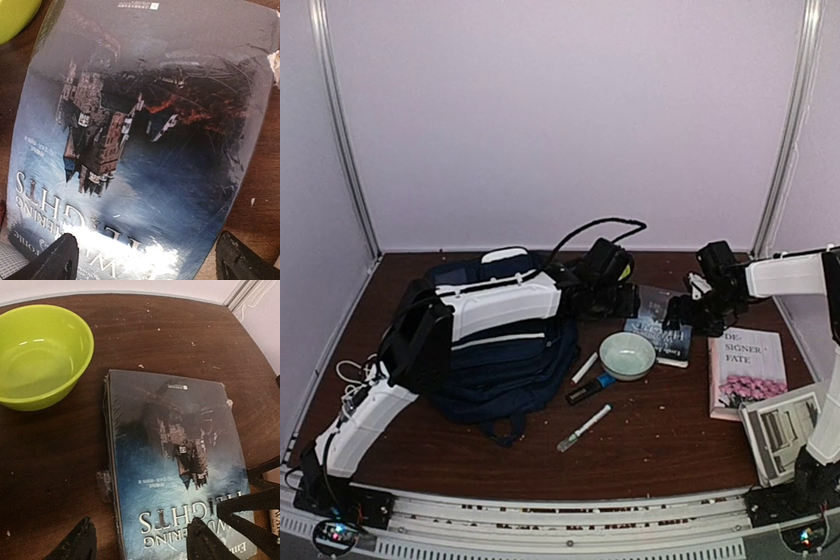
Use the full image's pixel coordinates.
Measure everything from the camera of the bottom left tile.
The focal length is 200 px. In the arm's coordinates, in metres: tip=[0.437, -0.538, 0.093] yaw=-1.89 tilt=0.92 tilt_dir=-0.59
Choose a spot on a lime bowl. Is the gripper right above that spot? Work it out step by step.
Lime bowl: pixel (30, 353)
Spot straight below the gripper: (118, 523)
Offset right in the picture ~ -0.107 m
Offset up in the picture ~ 0.155 m
Picture right, in the arm's axes = (cos(yaw), sin(yaw)) = (cos(-1.89), sin(-1.89)) = (-0.314, -0.949)
Picture up, in the arm's axes = (-sin(yaw), cos(yaw)) = (0.949, -0.314)
Move = offset right * picture right + offset up * picture up = -0.107 * (-0.314, -0.949) + 0.155 * (0.949, -0.314) = (0.181, 0.053) m
New position = tip + move = (0.437, -0.538) + (0.181, 0.053) = (0.618, -0.485) m
Distance to move = sqrt(0.181**2 + 0.053**2) = 0.189 m
Lined up (within 0.02 m)? 0.189 >= 0.02, so no
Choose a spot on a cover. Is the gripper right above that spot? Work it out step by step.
Cover: pixel (176, 454)
Spot straight below the gripper: (118, 523)
Offset right in the picture ~ 0.050 m
Offset up in the picture ~ 0.060 m
Picture right, in the arm's axes = (cos(yaw), sin(yaw)) = (cos(-1.89), sin(-1.89)) = (-0.314, -0.949)
Picture up, in the arm's axes = (-sin(yaw), cos(yaw)) = (0.949, -0.314)
Move = offset right * picture right + offset up * picture up = 0.050 * (-0.314, -0.949) + 0.060 * (0.949, -0.314) = (0.041, -0.066) m
New position = tip + move = (0.437, -0.538) + (0.041, -0.066) = (0.478, -0.604) m
Distance to move = sqrt(0.041**2 + (-0.066)**2) = 0.078 m
Lined up (within 0.02 m)? 0.078 >= 0.02, so no
